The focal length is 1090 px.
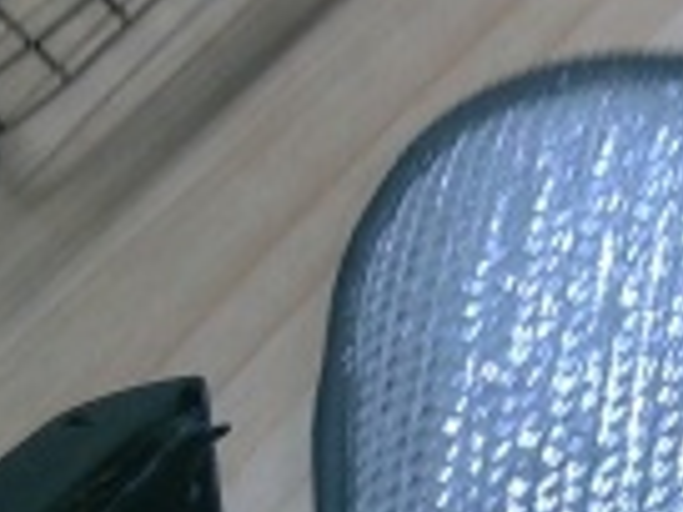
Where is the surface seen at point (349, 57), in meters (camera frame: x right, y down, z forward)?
(0.002, -0.032, 0.187)

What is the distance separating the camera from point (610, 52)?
0.170m

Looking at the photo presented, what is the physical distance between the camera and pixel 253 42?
19.4cm

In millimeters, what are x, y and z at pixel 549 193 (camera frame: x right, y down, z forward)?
(29, -9, 150)

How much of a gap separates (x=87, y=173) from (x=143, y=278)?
0.022 meters

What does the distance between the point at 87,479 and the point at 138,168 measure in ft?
0.392

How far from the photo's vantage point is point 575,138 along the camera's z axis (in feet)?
0.499

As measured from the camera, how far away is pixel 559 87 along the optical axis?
0.518ft

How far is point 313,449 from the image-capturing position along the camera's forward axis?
6.07 inches

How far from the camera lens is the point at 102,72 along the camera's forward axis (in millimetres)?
200

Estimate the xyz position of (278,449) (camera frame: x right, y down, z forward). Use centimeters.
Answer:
(-0.9, 2.9, 16.6)

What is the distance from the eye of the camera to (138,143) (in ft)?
0.635

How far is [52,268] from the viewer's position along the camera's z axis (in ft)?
0.622

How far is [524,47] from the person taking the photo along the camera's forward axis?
0.585 ft
